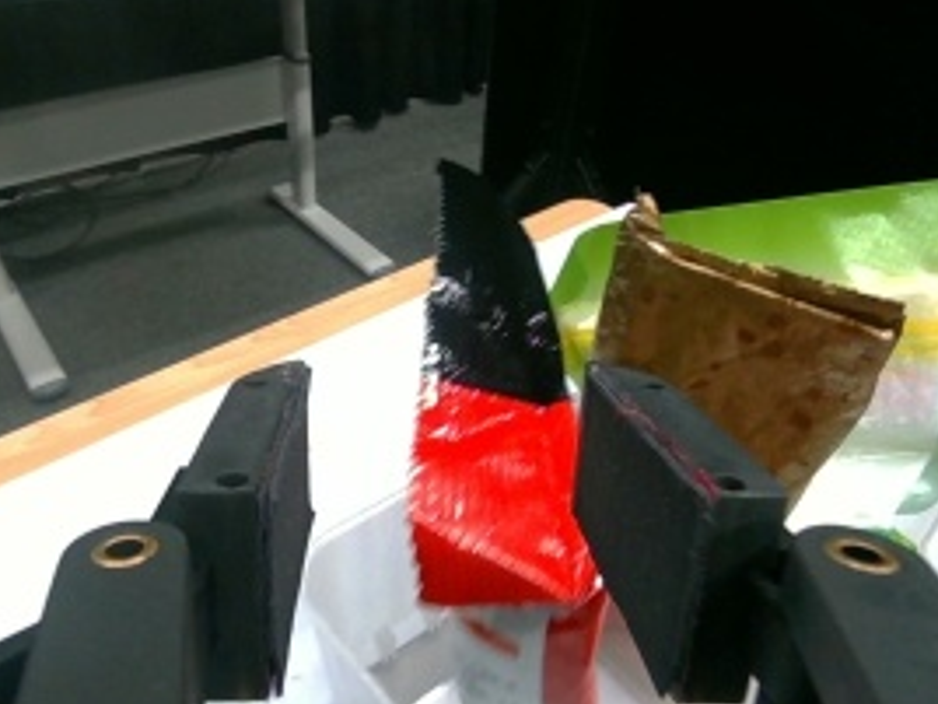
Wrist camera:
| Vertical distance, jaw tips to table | 23 centimetres |
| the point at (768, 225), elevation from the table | 17 centimetres |
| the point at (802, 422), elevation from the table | 15 centimetres |
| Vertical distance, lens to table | 31 centimetres |
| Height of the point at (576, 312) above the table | 13 centimetres |
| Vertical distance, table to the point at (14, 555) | 0 centimetres |
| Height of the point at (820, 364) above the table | 17 centimetres |
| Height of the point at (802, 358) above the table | 17 centimetres |
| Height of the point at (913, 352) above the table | 15 centimetres |
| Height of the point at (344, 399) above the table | 0 centimetres |
